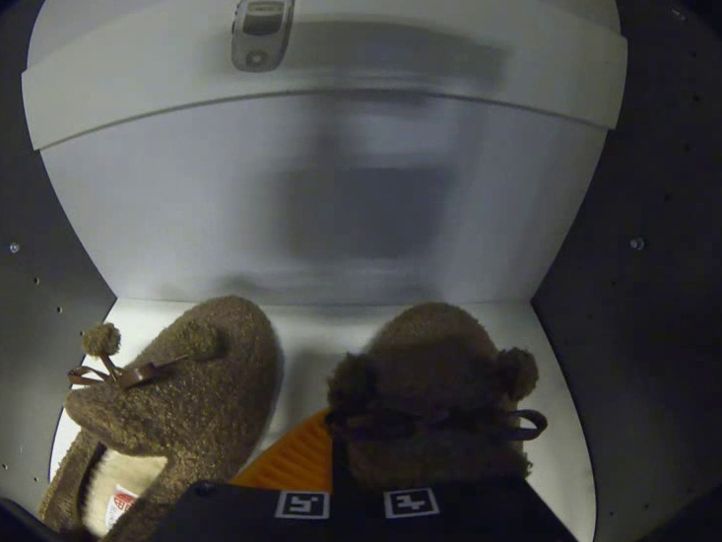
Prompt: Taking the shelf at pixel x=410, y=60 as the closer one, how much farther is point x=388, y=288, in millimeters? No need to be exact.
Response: approximately 99 mm

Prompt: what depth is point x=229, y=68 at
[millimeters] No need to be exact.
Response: approximately 101 mm

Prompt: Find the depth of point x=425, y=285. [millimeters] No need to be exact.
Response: approximately 197 mm

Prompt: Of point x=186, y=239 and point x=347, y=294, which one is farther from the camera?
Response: point x=347, y=294

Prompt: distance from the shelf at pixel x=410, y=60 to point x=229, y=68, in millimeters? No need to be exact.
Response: approximately 75 mm

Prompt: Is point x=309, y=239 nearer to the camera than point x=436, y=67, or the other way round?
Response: point x=436, y=67

